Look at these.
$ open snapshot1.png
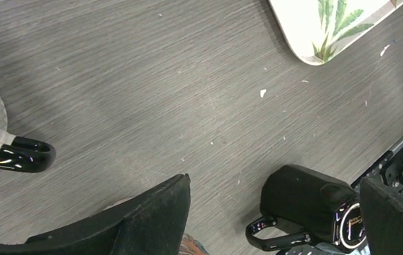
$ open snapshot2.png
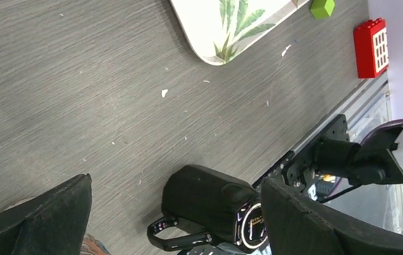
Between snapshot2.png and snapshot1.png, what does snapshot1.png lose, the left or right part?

right

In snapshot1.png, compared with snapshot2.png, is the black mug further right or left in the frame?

right

